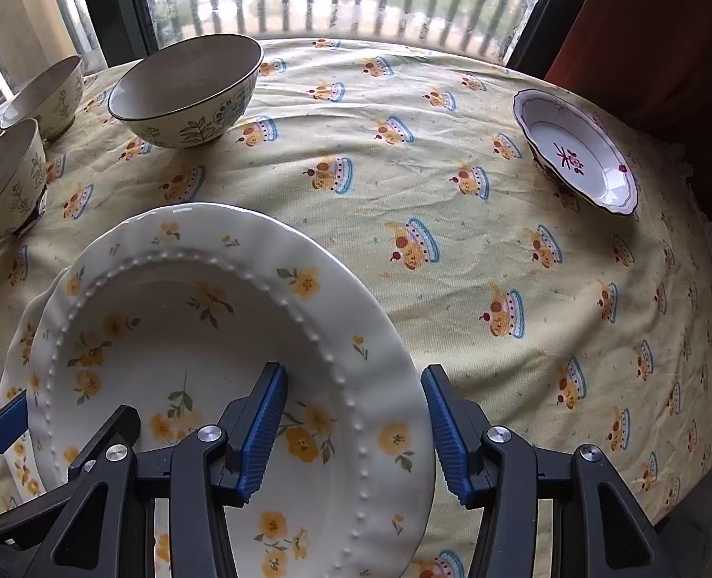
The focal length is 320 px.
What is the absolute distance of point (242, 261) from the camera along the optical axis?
0.116 metres

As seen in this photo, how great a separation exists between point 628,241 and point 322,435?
0.359 meters

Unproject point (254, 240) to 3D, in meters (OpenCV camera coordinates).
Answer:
(-0.038, -0.019, 0.118)

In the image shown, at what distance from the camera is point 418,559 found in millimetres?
147

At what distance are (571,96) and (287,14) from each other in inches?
73.06

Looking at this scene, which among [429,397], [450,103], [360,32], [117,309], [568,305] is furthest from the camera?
[360,32]

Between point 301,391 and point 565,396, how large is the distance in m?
0.198

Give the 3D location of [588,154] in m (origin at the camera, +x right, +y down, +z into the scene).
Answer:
(0.285, -0.165, 0.296)

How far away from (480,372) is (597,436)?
0.132 m

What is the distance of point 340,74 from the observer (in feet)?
0.957

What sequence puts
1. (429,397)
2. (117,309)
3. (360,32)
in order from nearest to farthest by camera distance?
(429,397), (117,309), (360,32)

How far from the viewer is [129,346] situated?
0.129m

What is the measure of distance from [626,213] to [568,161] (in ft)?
0.294

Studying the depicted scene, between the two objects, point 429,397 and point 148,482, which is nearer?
point 148,482

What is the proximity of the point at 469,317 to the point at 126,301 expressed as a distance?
8.01 inches

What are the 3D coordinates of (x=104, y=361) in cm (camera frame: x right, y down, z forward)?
(-12.7, 3.7, 12.4)

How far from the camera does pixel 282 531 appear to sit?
106mm

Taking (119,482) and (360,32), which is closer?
(119,482)

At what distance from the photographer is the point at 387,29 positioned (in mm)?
1525

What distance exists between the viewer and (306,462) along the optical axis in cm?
11.5

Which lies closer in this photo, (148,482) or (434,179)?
(148,482)

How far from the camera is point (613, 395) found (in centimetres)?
20.1

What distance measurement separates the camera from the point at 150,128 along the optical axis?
167 mm
